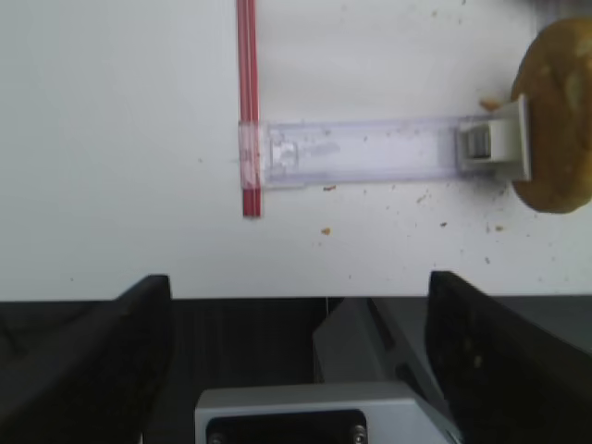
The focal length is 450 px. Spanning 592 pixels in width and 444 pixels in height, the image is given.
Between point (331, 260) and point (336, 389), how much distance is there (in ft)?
0.231

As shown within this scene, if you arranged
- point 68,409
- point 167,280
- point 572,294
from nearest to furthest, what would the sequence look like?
point 68,409
point 167,280
point 572,294

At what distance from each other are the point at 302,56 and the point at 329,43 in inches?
0.66

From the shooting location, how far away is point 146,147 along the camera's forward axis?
0.860 ft

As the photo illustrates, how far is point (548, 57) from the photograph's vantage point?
0.199 meters

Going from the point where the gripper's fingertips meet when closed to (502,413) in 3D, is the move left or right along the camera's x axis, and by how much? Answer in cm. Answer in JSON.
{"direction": "right", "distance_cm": 3.6}

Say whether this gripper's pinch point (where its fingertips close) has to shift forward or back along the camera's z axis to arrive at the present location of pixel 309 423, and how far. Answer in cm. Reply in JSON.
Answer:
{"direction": "forward", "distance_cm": 10.5}

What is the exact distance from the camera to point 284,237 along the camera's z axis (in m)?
0.261

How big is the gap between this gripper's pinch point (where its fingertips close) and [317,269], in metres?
0.141

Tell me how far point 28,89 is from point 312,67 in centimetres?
16.4

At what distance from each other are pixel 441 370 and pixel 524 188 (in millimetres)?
141

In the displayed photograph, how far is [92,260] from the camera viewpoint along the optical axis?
0.265 m

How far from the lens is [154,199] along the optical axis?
0.862ft

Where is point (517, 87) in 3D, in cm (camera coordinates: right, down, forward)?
(11.0, -5.6, 22.7)

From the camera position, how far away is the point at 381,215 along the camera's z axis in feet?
0.851

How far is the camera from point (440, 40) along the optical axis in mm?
256

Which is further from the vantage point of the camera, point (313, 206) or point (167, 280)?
point (313, 206)

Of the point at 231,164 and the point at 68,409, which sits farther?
the point at 231,164

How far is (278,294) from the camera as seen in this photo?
26.2 centimetres

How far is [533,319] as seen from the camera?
0.850 feet

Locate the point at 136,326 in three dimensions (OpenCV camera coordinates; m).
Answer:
(-0.034, 0.026, 0.096)

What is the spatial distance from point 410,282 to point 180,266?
13.3 centimetres

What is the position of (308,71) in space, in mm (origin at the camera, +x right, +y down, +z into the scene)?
(7, -74, 259)

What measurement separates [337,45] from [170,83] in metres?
0.098

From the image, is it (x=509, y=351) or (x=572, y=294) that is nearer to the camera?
(x=509, y=351)

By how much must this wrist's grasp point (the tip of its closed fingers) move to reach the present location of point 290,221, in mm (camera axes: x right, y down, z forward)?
(-5, -16, 140)

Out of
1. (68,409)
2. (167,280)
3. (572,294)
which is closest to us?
(68,409)
